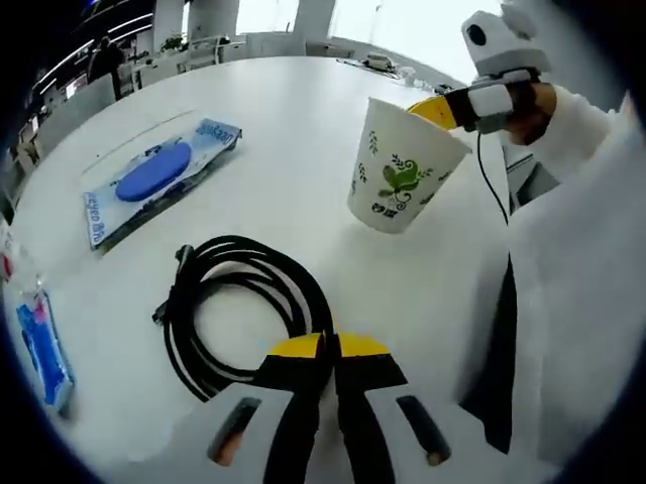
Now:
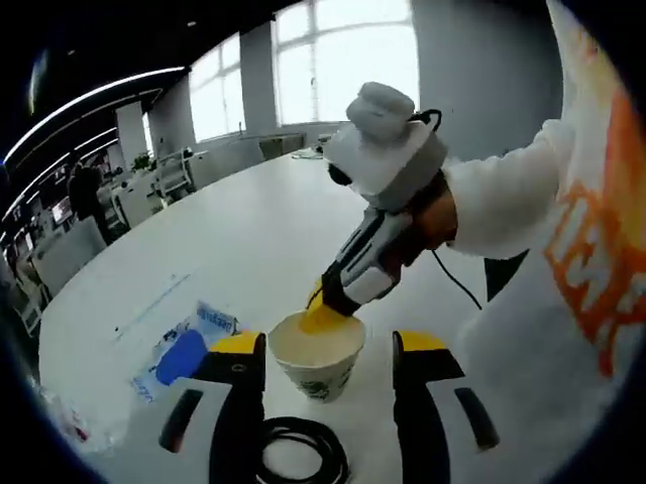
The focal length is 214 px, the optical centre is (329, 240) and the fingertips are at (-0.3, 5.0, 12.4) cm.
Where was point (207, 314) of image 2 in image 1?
[208, 127]
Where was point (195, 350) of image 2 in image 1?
[175, 159]
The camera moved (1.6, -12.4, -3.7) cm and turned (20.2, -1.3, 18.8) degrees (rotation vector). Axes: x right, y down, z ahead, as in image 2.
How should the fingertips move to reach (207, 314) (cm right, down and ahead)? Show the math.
In image 1: (208, 127)
Lens distortion: too large to triangulate
Depth ≈ 28.4 cm
Right of the camera ≈ -19.3 cm
Down from the camera ≈ 11.7 cm
Offset = (right, down, depth) − fingertips = (-19.3, 11.7, 28.4) − (-0.3, 5.0, 12.4) = (-19.0, 6.7, 16.0) cm
Would the fingertips close on that exact spot? no
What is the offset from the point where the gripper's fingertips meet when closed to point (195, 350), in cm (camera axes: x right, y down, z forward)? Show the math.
In image 1: (175, 159)
Lens distortion: too large to triangulate
Depth ≈ 23.6 cm
Right of the camera ≈ -19.6 cm
Down from the camera ≈ 16.2 cm
Offset = (right, down, depth) − fingertips = (-19.6, 16.2, 23.6) − (-0.3, 5.0, 12.4) = (-19.3, 11.2, 11.2) cm
Would the fingertips close on that exact spot? no
